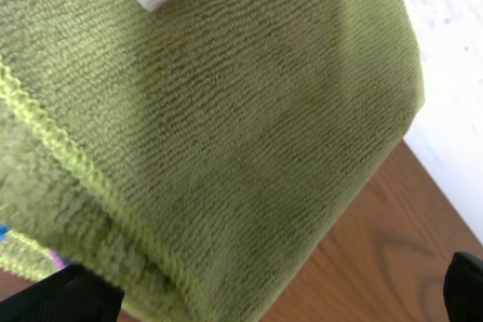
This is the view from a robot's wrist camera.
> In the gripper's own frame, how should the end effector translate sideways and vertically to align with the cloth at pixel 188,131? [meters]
0.025 m to the left / 0.033 m up
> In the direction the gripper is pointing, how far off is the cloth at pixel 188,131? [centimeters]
1.8 cm
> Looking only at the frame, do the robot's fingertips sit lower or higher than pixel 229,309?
higher
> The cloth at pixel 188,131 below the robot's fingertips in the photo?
no
